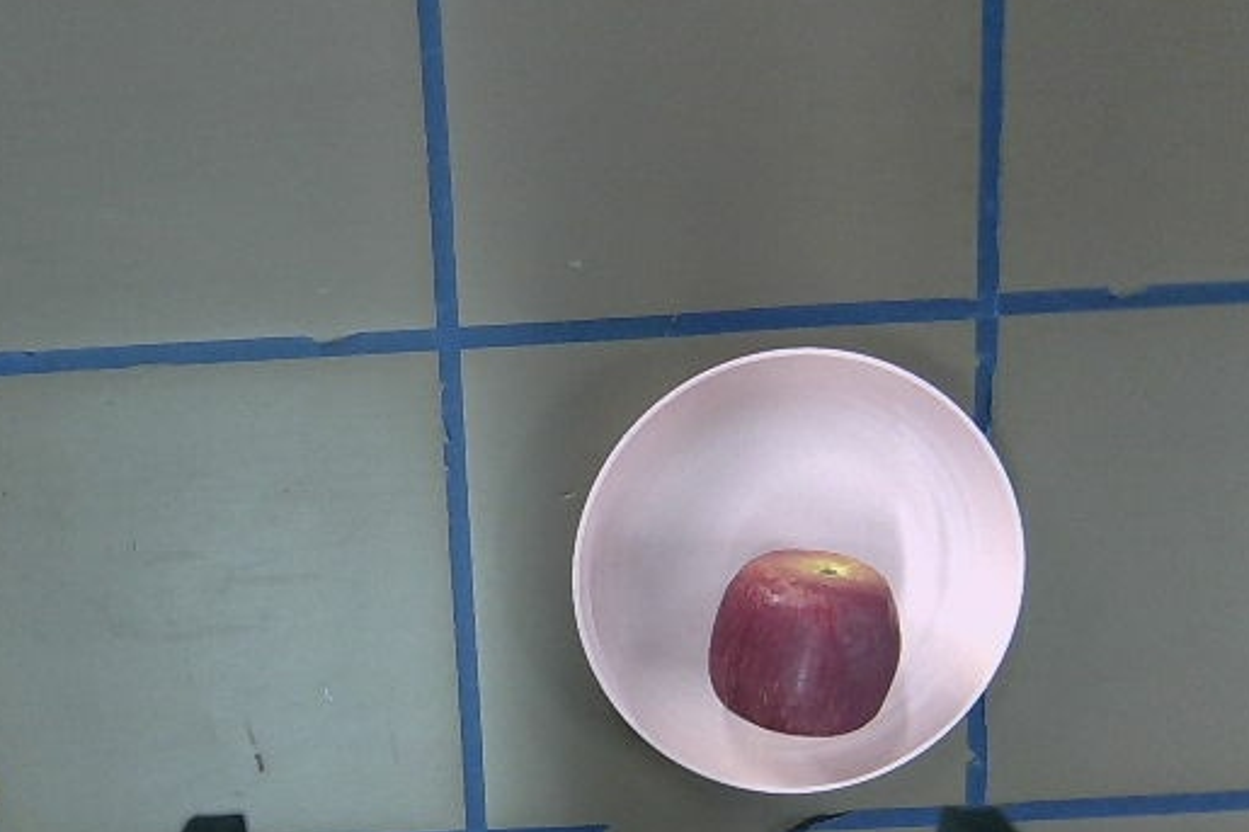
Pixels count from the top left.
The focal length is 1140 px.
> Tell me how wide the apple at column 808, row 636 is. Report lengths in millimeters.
75 millimeters.
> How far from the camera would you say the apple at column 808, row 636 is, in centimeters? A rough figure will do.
45 centimeters.
